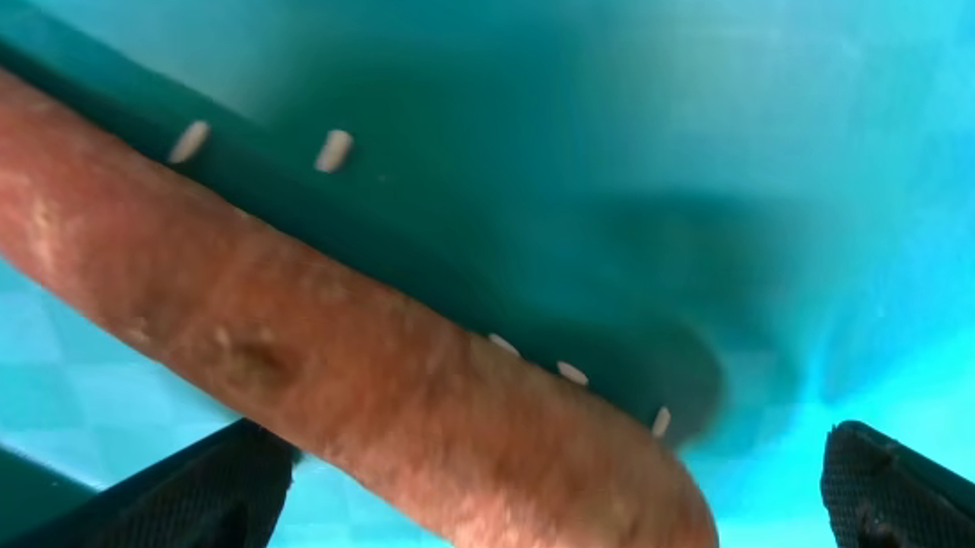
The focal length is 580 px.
- gripper tip distance to the carrot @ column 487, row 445: 0.8 inches
